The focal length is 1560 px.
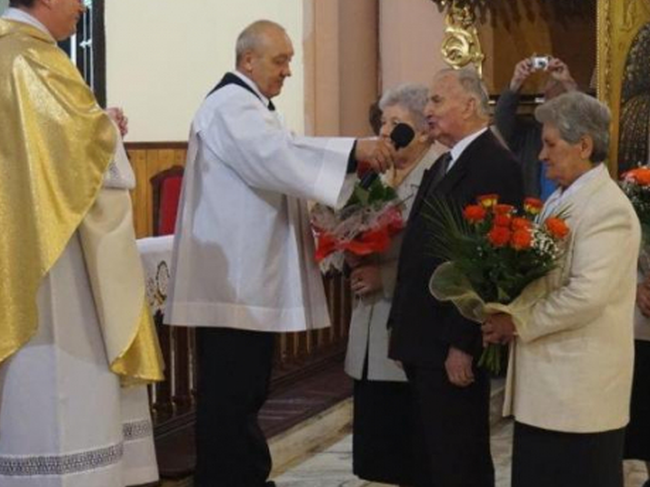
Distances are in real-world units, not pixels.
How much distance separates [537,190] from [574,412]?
3491 millimetres

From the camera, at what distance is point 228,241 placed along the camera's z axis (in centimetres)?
475

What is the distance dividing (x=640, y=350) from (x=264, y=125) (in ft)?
6.18

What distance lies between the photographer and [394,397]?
4.85 metres

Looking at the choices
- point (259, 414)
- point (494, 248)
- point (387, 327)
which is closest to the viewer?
point (494, 248)

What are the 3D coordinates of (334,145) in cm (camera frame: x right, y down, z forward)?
(3, -29, 453)

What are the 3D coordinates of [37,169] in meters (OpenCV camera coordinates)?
(-0.78, -0.20, 4.19)

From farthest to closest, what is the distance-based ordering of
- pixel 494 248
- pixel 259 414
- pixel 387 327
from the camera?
pixel 259 414, pixel 387 327, pixel 494 248

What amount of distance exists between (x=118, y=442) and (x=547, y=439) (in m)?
1.19

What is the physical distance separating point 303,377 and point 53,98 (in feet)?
10.0

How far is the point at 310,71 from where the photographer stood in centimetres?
873

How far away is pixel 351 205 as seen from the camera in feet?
15.5

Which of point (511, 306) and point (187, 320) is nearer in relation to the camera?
point (511, 306)

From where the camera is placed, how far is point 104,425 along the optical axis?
4290 mm

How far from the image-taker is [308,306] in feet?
15.8

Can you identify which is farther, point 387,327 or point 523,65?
point 523,65

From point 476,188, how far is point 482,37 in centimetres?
377

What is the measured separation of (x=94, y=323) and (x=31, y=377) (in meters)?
0.23

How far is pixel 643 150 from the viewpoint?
24.3 ft

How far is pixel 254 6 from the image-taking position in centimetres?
902

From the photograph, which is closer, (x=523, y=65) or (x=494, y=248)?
(x=494, y=248)

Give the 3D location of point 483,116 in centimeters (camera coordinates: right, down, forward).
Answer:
(45, -36, 445)

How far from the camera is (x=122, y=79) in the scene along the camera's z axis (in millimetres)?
9316
